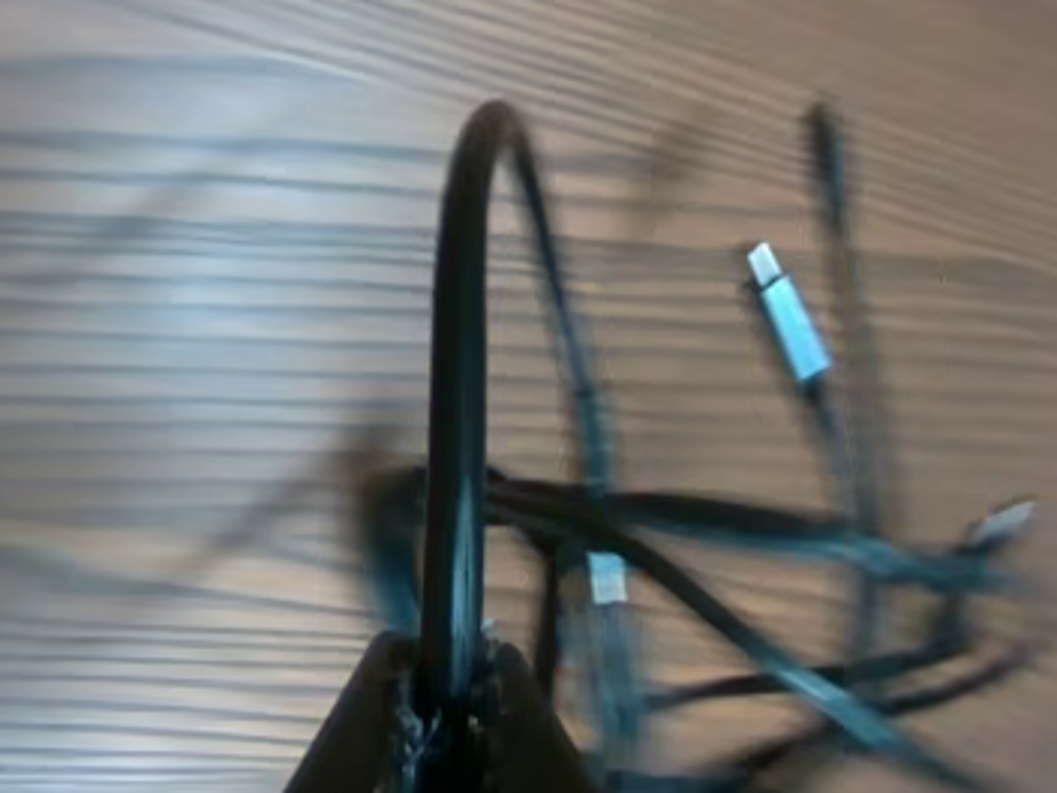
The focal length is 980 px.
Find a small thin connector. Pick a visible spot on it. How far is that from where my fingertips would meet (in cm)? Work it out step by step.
Where the fingertips would meet: at (453, 691), depth ≈ 9.5 cm
Small thin connector: at (791, 322), depth ≈ 31.6 cm
Ahead = object depth - fingertip depth = 31.6 - 9.5 = 22.1 cm
Right of the fingertips ≈ 10.7 cm
Down from the fingertips ≈ -4.1 cm
Distance = √(ahead² + right² + down²) = √(22.1² + 10.7² + (-4.1)²) = 24.9 cm
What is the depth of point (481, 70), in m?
0.267
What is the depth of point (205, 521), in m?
0.244
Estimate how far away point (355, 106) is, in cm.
25.3
